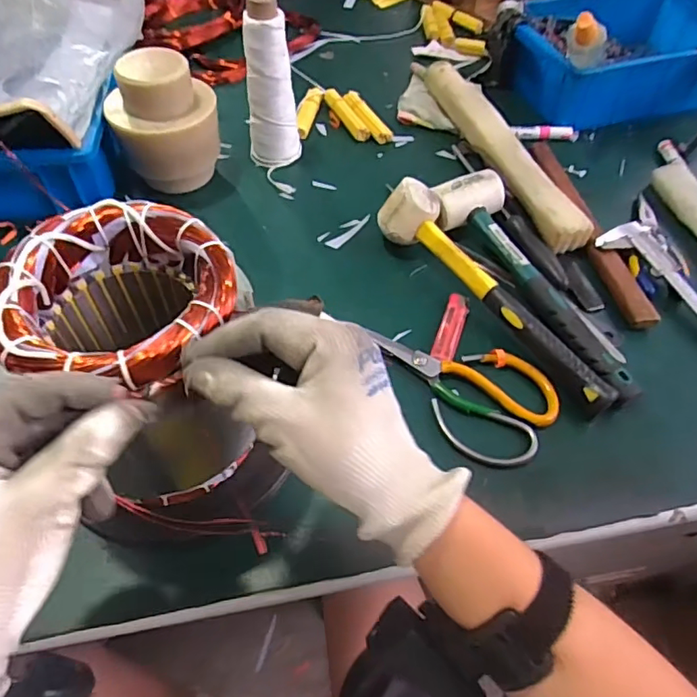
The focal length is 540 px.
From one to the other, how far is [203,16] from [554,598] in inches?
37.86

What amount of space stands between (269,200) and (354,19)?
486mm

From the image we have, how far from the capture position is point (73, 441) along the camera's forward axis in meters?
0.238

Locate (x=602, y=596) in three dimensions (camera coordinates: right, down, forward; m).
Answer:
(0.446, 0.435, 0.949)

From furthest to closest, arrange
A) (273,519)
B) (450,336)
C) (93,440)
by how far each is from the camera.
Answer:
(450,336), (273,519), (93,440)

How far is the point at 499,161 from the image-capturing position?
0.606 m

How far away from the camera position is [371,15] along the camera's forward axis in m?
0.905

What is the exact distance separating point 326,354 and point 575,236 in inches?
15.62

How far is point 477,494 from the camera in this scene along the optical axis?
1.345 ft

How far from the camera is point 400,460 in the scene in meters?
0.250

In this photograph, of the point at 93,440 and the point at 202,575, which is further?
the point at 202,575

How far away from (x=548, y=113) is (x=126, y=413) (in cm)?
66.7

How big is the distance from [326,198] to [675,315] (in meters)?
0.376

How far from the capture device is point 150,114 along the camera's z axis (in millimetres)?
546

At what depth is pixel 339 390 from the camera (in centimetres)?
24.3

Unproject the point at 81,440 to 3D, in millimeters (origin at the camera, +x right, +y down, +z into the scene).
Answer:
(-118, 41, 239)

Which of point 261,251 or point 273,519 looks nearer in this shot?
point 273,519

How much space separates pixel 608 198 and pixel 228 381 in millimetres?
536

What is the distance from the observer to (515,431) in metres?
0.433

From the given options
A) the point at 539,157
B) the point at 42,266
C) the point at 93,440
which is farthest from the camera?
the point at 539,157

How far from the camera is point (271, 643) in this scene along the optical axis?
1032 mm

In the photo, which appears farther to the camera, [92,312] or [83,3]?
[83,3]

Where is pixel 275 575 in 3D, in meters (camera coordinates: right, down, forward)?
(-0.050, 0.157, 0.374)
